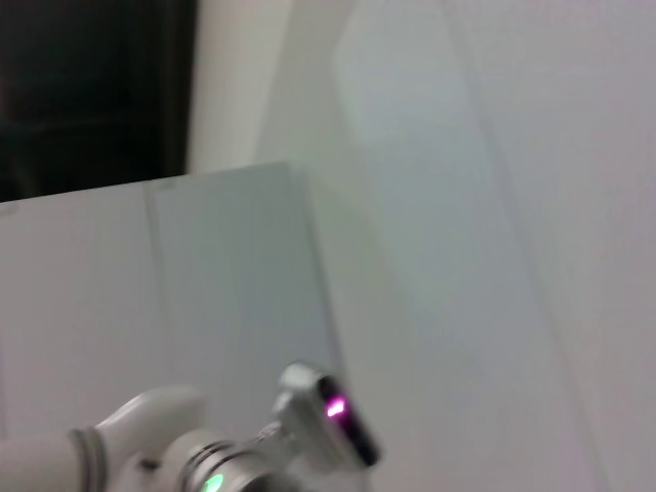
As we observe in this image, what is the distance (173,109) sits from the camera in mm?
2797

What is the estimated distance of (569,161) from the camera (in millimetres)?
588

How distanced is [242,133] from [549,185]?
141.0cm

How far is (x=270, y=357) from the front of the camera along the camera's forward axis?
1341 mm

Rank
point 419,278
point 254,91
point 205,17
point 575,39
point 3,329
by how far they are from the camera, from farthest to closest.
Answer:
point 205,17 → point 254,91 → point 3,329 → point 419,278 → point 575,39

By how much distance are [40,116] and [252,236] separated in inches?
87.43

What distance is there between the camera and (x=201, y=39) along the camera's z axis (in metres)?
2.37

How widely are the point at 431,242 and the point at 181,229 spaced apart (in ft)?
2.35

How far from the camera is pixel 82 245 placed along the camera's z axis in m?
1.37

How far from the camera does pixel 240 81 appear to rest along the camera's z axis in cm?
183.2

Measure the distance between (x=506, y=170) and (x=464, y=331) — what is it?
0.23 m

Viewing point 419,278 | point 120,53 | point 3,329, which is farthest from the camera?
point 120,53

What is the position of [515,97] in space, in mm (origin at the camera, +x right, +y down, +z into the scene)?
(186, -155, 647)

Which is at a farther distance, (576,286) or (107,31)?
(107,31)

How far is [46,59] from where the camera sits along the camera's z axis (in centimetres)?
280.9

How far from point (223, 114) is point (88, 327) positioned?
102.9cm

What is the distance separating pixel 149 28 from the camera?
2.63 meters

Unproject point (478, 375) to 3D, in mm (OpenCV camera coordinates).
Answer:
(180, 160, 782)

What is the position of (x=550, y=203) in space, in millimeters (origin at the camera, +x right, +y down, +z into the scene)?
(214, -44, 618)

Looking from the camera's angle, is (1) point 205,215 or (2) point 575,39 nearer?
(2) point 575,39

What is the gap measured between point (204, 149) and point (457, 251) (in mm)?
2036

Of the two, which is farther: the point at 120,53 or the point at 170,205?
the point at 120,53

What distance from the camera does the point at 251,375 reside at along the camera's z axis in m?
1.33
